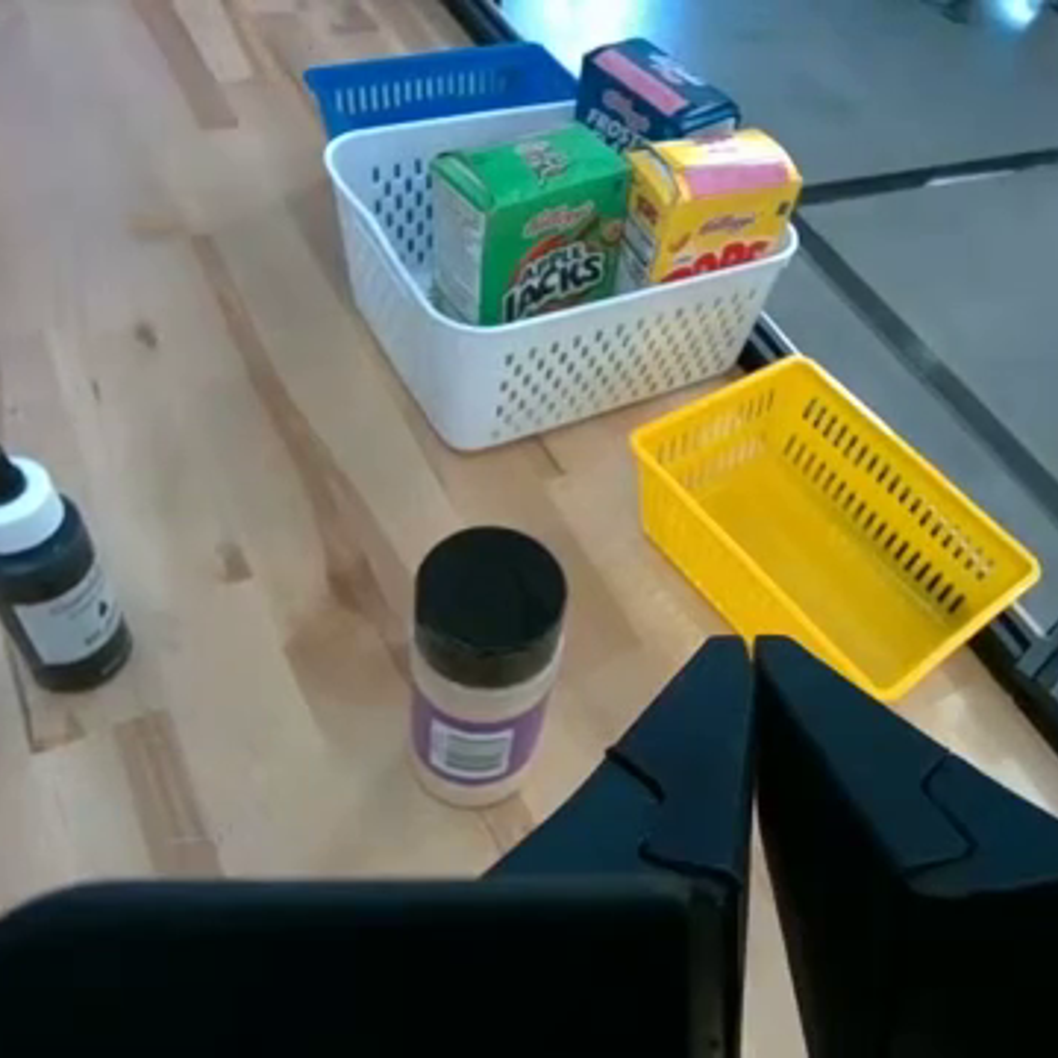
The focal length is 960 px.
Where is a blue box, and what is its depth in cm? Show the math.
Location: (648, 101)
Opposite edges: (577, 103), (704, 80)
Apparent size = √((704 - 577)² + (103 - 80)²) = 129 px
True size ≈ 6.3 cm
Distance = focal length × true size / apparent size = 960 × 6.3 / 129 = 46.9 cm
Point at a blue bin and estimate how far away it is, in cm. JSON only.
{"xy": [421, 86], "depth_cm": 54.2}
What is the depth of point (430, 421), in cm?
45.7
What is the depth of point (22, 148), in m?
0.516
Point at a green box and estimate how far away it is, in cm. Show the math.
Location: (530, 192)
Opposite edges: (437, 246), (623, 203)
Apparent size = √((623 - 437)² + (246 - 203)²) = 191 px
True size ≈ 8.0 cm
Distance = focal length × true size / apparent size = 960 × 8.0 / 191 = 40.2 cm
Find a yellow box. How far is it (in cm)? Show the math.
Location: (715, 180)
Opposite edges: (627, 221), (799, 181)
Apparent size = √((799 - 627)² + (221 - 181)²) = 177 px
True size ≈ 8.1 cm
Distance = focal length × true size / apparent size = 960 × 8.1 / 177 = 43.9 cm
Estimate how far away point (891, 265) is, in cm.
208.6
